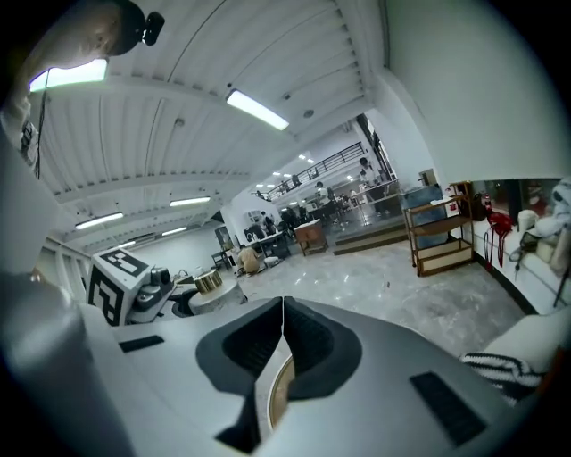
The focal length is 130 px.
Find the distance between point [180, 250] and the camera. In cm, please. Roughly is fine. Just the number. 396
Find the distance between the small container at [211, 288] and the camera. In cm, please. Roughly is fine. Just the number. 14
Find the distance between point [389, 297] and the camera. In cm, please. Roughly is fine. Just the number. 98
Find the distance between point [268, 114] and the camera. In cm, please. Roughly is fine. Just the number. 152
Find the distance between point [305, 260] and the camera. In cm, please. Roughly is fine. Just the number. 301
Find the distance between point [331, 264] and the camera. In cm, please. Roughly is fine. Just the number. 223
